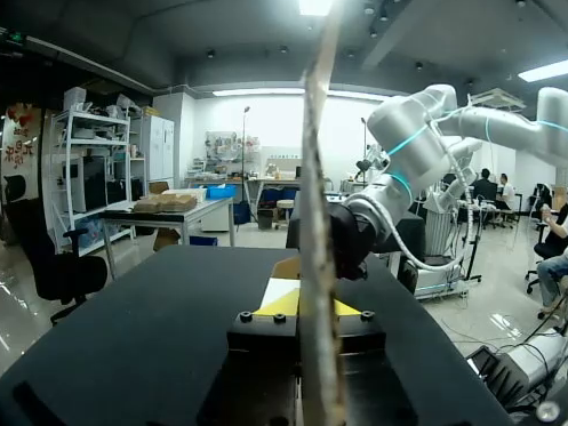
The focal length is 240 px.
From where this photo was taken, how far away is the spot at pixel (168, 151)?
Answer: roughly 13.0 ft
From where this photo was taken, how far away is the spot at pixel (290, 27)?
Answer: roughly 10.0 ft
From where this photo was taken, how far away is the spot at pixel (238, 145)?
Answer: roughly 15.5 ft
From where this photo was taken, how far away is the spot at pixel (382, 70)?
Answer: roughly 12.7 ft
From where this photo was taken, how far away is the spot at pixel (214, 104)?
Answer: roughly 15.3 ft
From where this photo was taken, how far away is the spot at pixel (447, 25)?
Answer: roughly 6.8 ft
Let me know the depth of the spot at pixel (168, 77).
Answer: roughly 12.2 ft
How far apart, point to point, are the spot at pixel (214, 104) and the spot at pixel (382, 70)?
Answer: roughly 11.7 ft
